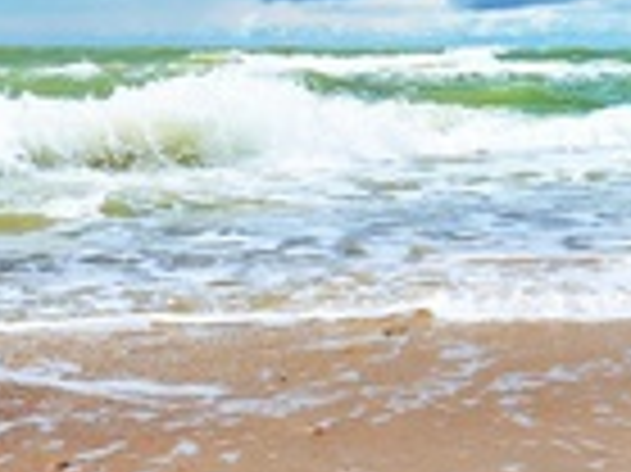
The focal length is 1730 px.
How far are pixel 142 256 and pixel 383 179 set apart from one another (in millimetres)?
5691

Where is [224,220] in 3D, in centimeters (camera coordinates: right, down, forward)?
(-68, -13, 1331)

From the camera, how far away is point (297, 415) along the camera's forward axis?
653cm

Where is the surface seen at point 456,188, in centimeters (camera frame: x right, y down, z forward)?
(130, -44, 1575)

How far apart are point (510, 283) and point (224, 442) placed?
3814 mm

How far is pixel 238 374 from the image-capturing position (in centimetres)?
733

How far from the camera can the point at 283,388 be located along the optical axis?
703cm

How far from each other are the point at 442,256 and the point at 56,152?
862 centimetres

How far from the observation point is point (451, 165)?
60.4 ft

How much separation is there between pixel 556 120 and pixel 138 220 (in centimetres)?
1188

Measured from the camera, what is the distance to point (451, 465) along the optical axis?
226 inches

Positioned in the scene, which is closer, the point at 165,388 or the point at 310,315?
the point at 165,388

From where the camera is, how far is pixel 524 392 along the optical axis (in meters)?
6.84

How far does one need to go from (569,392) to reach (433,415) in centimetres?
65

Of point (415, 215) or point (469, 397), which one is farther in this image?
point (415, 215)

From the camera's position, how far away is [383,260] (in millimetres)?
10793

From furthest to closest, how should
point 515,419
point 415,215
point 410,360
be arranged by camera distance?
point 415,215 > point 410,360 > point 515,419

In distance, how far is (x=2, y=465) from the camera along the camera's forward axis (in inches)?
232

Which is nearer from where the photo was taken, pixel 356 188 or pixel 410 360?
pixel 410 360

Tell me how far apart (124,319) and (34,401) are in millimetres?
1911

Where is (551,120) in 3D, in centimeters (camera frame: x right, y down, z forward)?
(334, -163, 2411)

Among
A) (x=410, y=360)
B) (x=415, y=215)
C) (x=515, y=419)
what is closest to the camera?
(x=515, y=419)

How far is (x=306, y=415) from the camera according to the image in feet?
21.4
